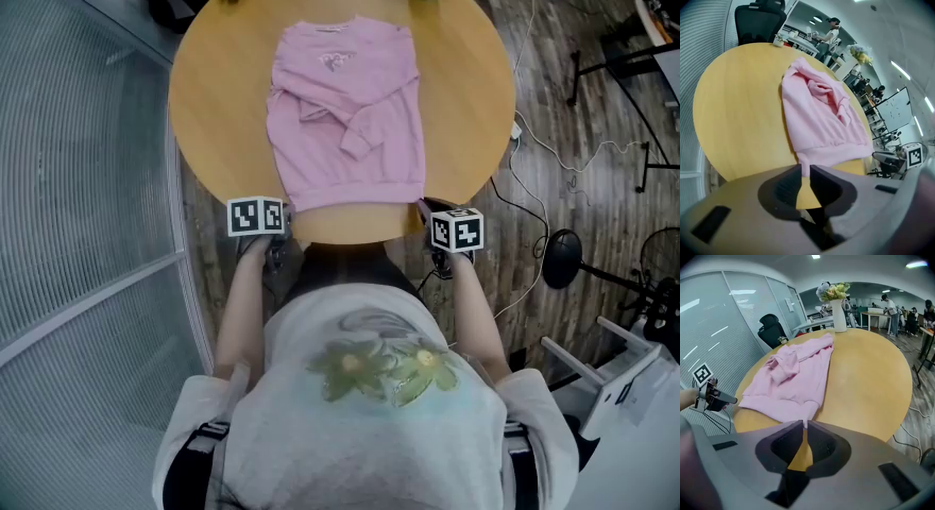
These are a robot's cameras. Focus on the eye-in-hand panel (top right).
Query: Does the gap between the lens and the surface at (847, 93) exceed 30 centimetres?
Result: Yes
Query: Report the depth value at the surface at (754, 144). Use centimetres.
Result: Around 10.4 centimetres
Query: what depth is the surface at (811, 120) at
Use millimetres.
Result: Around 155 millimetres
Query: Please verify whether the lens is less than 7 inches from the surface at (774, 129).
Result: Yes
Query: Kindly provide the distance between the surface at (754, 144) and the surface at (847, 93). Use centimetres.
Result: Around 68.4 centimetres
